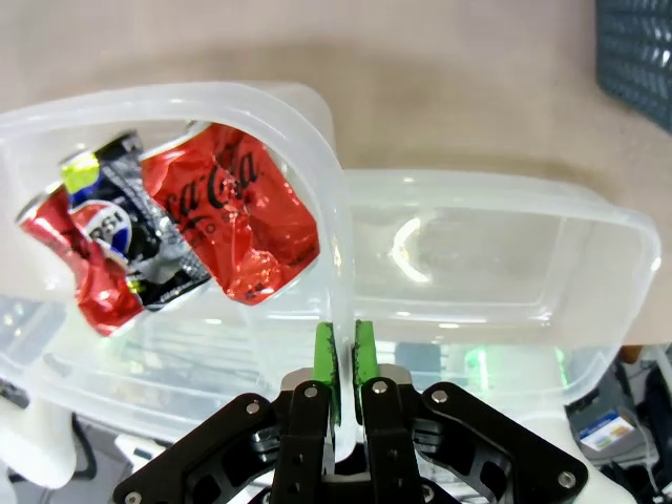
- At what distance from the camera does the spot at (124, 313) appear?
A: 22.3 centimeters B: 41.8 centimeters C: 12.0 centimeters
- A
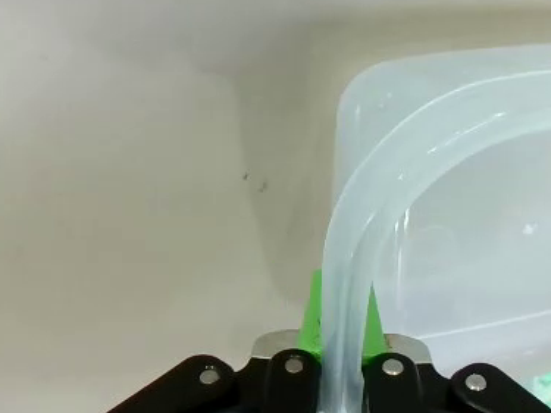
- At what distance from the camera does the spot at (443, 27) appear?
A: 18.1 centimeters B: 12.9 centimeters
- A
